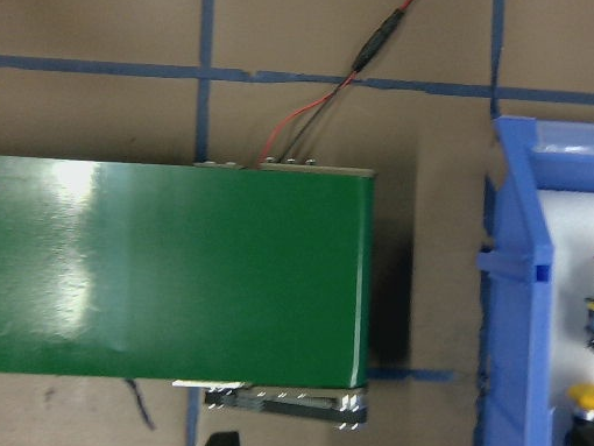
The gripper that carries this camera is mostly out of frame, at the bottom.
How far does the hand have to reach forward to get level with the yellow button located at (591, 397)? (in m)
0.228 m
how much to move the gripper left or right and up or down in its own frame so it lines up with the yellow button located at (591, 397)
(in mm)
Right by 154 mm, down by 78 mm
